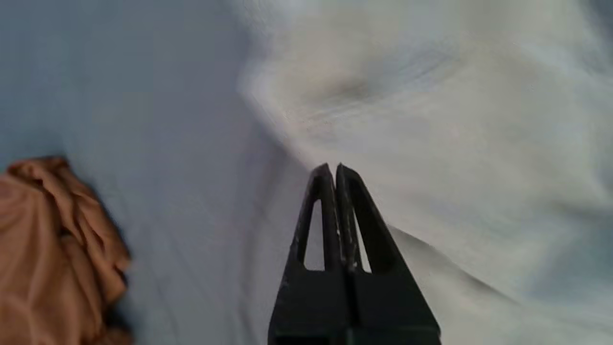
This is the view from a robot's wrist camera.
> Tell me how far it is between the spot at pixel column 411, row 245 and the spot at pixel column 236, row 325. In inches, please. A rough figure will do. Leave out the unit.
9
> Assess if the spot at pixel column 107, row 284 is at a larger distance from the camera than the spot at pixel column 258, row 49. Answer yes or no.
Yes.
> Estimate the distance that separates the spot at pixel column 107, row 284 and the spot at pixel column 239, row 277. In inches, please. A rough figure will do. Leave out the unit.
7
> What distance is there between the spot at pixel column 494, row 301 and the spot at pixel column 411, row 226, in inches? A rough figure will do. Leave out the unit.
4
